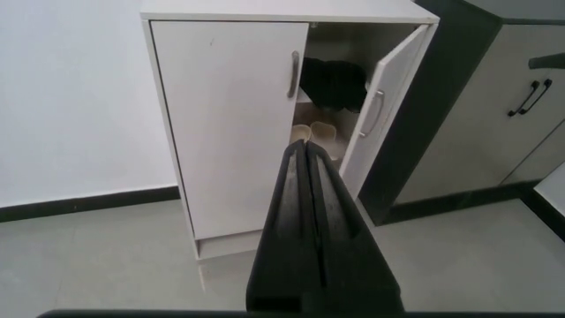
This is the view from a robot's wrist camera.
Of point (207, 280) and point (439, 50), the more distant from the viewpoint is point (207, 280).
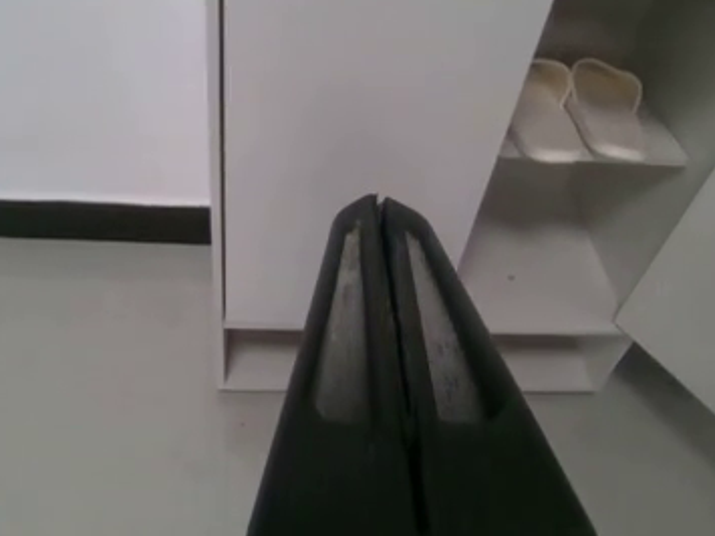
Of point (111, 462) and point (224, 228), the more distant from the viewpoint is point (111, 462).
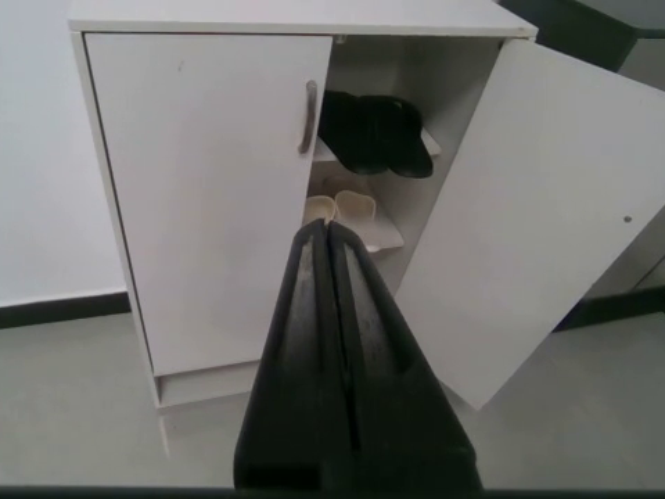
Of point (226, 28) and point (212, 412), the more distant from the viewpoint is point (212, 412).
